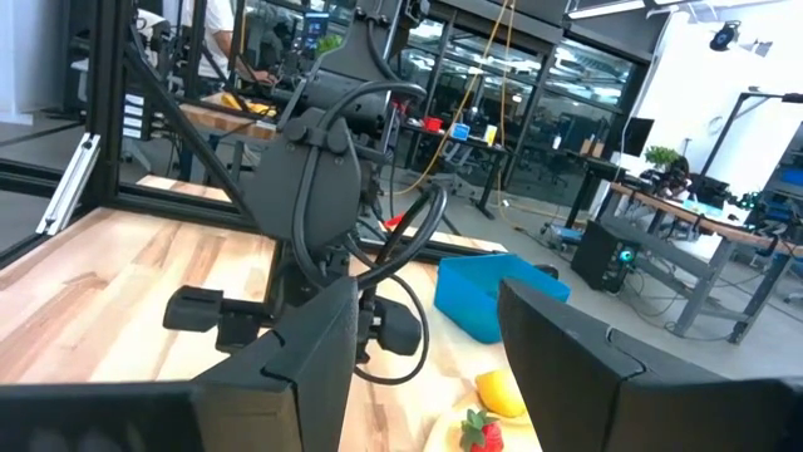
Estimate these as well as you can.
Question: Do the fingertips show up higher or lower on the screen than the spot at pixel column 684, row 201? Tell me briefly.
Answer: The fingertips are lower in the 2D image.

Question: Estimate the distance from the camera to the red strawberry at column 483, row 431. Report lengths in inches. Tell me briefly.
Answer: About 13.4 in from the camera.

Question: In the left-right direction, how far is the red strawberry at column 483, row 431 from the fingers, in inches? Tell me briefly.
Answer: I'd say 2.4 in right.

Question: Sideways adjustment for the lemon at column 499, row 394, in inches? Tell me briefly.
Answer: My estimate is 3.5 in right.

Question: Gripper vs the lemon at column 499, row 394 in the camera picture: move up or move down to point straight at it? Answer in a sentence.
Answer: It has to go down to point at the lemon at column 499, row 394.

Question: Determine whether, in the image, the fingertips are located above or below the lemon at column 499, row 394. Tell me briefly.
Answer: The fingertips appear above the lemon at column 499, row 394 in the image.

